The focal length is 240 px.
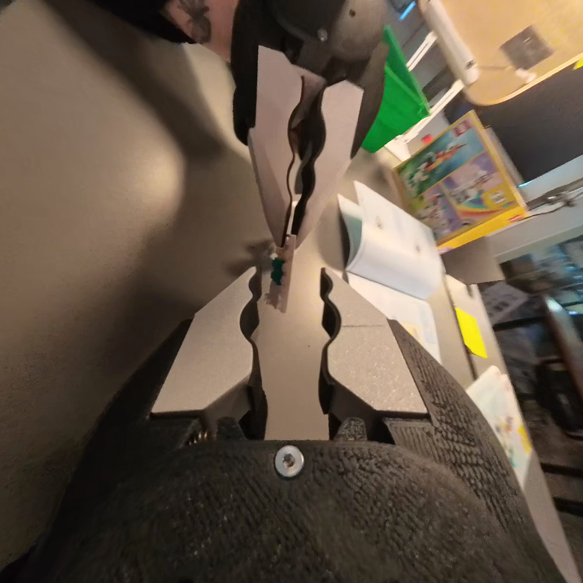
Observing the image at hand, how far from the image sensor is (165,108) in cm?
20.8

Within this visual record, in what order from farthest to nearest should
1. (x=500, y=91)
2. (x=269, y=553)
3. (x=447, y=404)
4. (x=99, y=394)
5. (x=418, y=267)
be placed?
1. (x=500, y=91)
2. (x=418, y=267)
3. (x=99, y=394)
4. (x=447, y=404)
5. (x=269, y=553)

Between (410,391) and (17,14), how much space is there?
313 mm

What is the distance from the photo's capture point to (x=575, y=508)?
1457 millimetres

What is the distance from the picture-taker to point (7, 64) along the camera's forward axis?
0.485 ft

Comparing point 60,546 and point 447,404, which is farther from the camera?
point 447,404

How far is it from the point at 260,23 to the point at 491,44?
0.530 m

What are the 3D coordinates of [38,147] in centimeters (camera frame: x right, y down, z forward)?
(-14.7, -8.4, 14.2)

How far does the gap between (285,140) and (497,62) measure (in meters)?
0.522

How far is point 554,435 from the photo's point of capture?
3067 millimetres

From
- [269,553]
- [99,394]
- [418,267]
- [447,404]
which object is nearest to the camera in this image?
[269,553]

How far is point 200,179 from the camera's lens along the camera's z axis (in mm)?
204

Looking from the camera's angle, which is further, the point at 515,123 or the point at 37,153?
the point at 515,123

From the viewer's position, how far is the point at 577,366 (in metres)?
1.563

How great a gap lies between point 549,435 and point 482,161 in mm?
4286

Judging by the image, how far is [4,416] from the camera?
102 mm

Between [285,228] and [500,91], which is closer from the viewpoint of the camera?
[285,228]

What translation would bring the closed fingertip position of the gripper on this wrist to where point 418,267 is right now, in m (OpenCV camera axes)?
(0.171, -0.019, 0.175)

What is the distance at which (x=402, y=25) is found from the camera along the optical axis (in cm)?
213.7

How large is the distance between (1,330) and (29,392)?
0.101 ft

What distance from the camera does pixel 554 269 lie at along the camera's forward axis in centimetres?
445.8

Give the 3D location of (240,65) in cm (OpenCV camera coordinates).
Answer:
(-2.6, -11.6, 12.6)

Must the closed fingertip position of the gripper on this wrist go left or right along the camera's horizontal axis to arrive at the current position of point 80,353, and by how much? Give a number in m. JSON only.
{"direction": "left", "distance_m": 0.106}

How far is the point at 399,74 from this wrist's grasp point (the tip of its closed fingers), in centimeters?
50.0

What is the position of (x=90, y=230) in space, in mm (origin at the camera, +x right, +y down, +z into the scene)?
(-118, -36, 144)

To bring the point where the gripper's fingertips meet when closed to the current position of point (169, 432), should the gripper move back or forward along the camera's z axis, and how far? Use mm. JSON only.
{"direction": "back", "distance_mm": 94}

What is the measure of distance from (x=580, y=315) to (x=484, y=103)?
21.547ft
